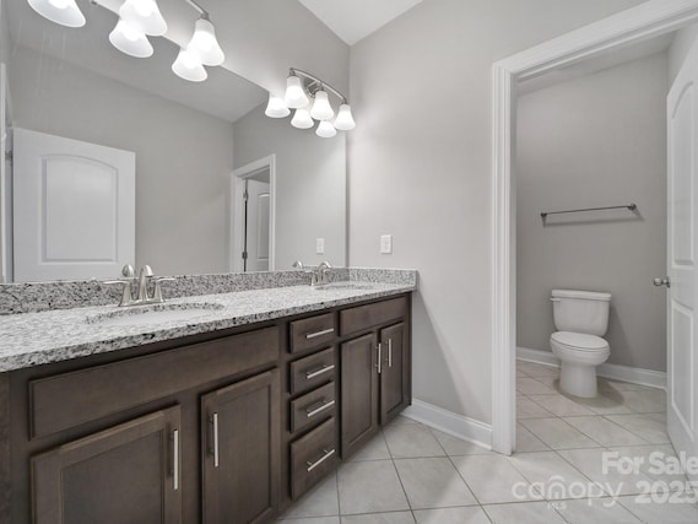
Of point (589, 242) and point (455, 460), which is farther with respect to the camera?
point (589, 242)

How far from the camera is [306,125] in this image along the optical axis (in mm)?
1930

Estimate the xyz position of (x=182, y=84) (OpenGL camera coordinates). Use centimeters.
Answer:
(-74, 78, -134)

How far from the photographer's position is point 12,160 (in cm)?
95

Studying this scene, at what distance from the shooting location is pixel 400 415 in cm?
195

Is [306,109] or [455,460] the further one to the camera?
[306,109]

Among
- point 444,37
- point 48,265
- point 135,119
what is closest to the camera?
point 48,265

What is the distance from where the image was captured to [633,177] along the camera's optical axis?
256 centimetres

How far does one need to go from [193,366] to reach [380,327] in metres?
1.01

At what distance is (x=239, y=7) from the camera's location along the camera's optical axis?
154cm

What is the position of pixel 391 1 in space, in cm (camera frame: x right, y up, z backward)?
(25, 155, -188)

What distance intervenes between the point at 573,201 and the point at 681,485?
2.10 m

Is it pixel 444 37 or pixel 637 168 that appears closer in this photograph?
pixel 444 37

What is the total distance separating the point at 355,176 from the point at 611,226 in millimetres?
2171

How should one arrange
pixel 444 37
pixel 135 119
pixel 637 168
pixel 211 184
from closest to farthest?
pixel 135 119, pixel 211 184, pixel 444 37, pixel 637 168

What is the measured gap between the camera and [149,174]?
4.08 feet

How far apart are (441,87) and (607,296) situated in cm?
210

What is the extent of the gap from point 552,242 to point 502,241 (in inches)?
66.7

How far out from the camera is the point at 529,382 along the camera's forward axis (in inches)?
99.8

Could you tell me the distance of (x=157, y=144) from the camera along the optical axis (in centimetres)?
127

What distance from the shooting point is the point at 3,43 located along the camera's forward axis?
0.92 m

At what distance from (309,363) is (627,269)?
276 cm

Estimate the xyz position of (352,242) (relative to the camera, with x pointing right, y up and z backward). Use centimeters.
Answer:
(2, 14, -220)
